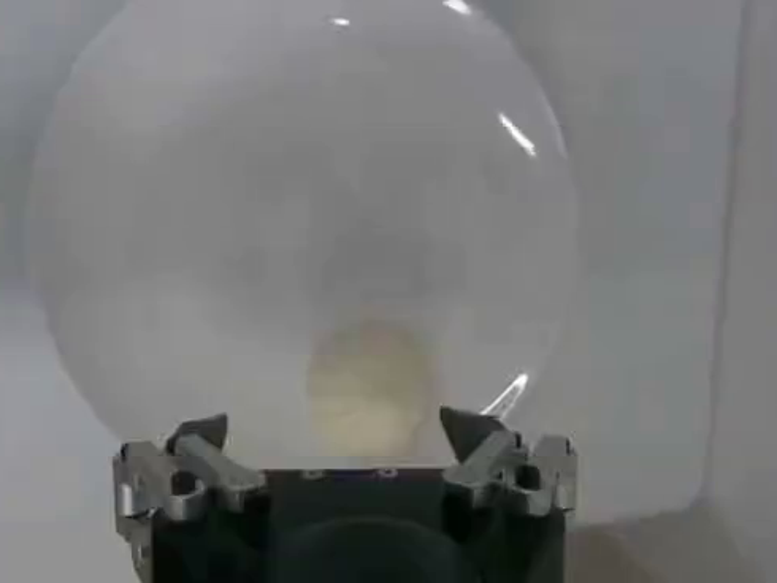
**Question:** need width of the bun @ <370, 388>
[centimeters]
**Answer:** 8.1 centimeters.

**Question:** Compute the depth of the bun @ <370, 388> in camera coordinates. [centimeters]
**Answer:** 32.2 centimeters.

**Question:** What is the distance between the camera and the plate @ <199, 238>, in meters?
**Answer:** 0.291 meters.

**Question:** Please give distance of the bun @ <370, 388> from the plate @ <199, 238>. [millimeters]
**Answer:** 138 millimeters.

